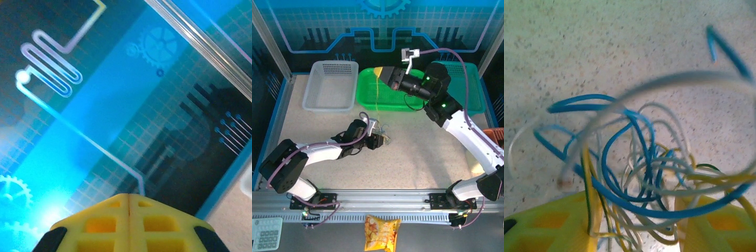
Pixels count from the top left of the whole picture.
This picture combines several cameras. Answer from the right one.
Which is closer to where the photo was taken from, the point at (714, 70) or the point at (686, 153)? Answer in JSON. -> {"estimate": "point at (686, 153)"}
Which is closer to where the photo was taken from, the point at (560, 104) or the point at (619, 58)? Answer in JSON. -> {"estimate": "point at (560, 104)"}
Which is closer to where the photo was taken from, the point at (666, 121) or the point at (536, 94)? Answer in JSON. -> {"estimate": "point at (536, 94)"}
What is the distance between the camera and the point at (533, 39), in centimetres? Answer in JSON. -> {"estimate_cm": 17.0}
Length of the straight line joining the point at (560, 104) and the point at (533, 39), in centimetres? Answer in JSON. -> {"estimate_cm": 6.1}
